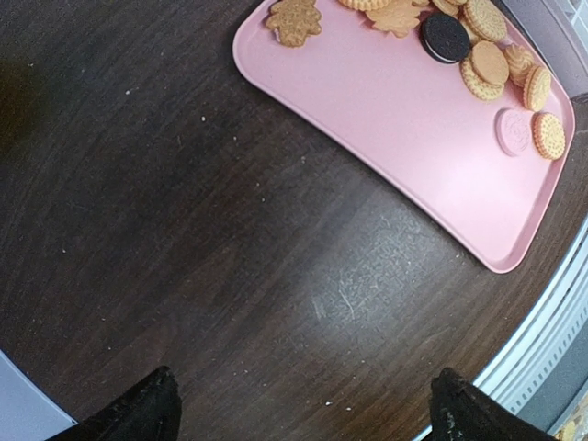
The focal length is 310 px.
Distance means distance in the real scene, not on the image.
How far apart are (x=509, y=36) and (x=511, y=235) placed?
0.653 feet

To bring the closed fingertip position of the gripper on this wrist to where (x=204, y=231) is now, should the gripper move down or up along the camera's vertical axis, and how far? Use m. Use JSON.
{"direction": "up", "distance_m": 0.052}

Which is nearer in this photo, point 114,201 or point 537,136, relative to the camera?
point 114,201

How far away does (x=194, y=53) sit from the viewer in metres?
0.190

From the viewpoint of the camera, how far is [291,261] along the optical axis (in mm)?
220

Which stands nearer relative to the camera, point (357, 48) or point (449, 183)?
point (357, 48)

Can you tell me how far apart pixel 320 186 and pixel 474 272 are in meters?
0.161

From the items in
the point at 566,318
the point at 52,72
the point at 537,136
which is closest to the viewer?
the point at 52,72

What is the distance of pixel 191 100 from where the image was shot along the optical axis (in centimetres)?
19.5

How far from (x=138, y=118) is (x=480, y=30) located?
28.7 centimetres

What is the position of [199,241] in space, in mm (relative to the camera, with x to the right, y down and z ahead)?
(-72, 8, 208)

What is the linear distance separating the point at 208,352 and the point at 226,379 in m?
0.029

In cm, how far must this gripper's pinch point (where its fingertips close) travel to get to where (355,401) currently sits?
18.8

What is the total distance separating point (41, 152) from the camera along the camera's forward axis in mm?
179

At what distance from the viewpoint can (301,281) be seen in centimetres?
22.3

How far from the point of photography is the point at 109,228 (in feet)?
0.644

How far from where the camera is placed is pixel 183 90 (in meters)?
0.192

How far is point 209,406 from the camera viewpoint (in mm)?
225

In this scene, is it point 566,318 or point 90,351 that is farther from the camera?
point 566,318

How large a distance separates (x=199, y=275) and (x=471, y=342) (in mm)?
255

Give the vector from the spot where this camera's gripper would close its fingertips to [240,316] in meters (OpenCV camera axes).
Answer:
(-0.047, 0.011, 0.126)

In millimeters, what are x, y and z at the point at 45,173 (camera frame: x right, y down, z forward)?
(-201, -45, 182)

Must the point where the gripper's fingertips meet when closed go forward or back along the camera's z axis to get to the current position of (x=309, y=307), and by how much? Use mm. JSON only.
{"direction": "forward", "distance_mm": 133}

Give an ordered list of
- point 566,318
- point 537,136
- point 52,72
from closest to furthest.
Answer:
point 52,72 → point 537,136 → point 566,318

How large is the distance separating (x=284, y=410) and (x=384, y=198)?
19.5cm

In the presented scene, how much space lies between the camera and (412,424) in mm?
261

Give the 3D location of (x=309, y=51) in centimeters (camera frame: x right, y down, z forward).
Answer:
(0.5, -12.9, 19.8)
